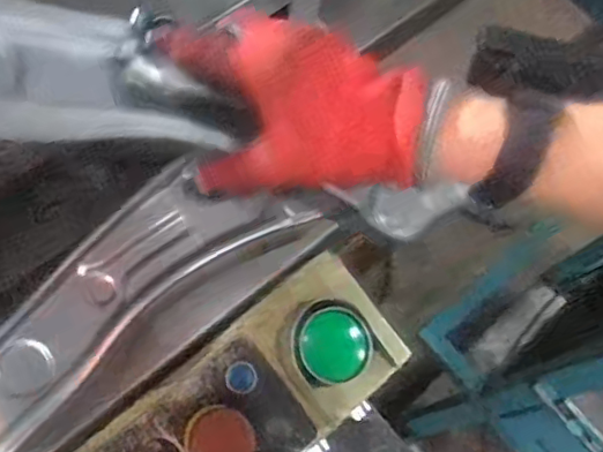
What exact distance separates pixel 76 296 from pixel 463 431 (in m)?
1.249

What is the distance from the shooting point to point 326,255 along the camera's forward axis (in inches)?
26.53

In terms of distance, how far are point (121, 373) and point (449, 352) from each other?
26.78 inches

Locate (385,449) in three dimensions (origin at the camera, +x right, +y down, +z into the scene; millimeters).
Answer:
(159, 443, 1368)

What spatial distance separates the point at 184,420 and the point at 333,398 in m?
0.141

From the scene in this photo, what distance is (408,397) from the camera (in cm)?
161.2

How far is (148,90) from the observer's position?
0.377m

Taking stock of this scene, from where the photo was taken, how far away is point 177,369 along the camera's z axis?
2.008ft

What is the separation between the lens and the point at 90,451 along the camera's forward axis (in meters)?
0.568

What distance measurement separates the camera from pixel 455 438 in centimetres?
157.9

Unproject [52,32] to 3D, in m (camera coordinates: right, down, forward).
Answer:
(-0.136, -0.105, 0.346)

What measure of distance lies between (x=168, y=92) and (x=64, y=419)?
0.328m

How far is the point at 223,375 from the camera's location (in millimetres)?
616

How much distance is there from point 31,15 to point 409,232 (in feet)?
0.890

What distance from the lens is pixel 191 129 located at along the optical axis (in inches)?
14.17

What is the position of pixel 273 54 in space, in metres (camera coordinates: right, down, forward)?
(-0.016, -0.089, 0.341)

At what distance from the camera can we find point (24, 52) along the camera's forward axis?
333mm
